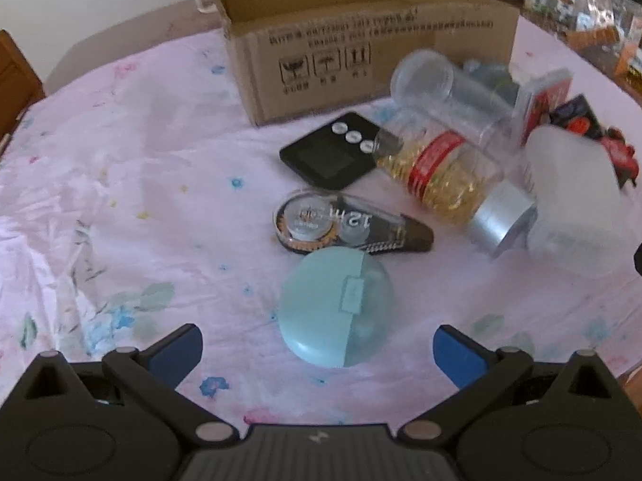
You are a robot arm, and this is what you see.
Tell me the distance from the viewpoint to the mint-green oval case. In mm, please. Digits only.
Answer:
146
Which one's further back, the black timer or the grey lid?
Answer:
black timer
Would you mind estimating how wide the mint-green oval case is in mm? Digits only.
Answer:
51
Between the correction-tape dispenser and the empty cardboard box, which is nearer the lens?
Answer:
correction-tape dispenser
